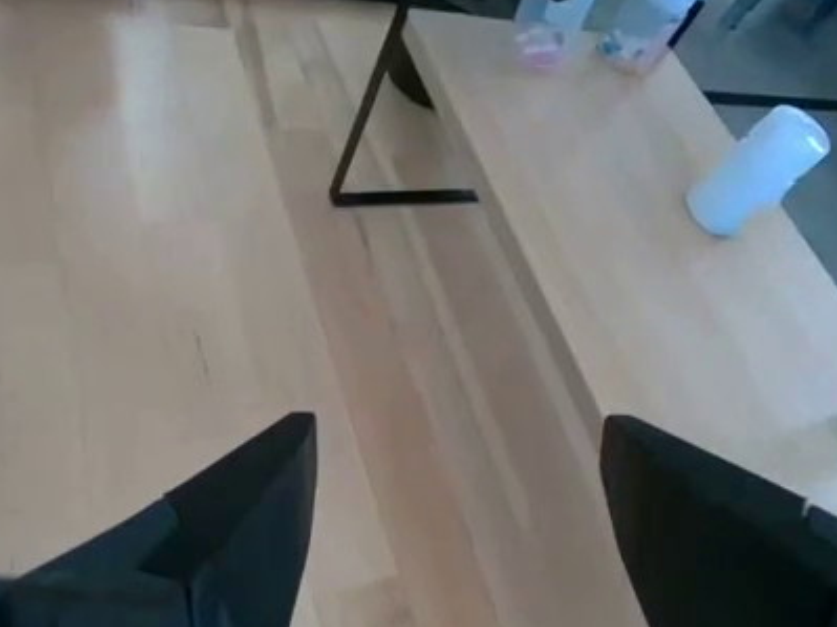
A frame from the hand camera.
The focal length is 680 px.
What's the fingertip-to-target distance if the target is the small whitish bottle near <630, 36>? I need it in mm. Number only. Answer: 370
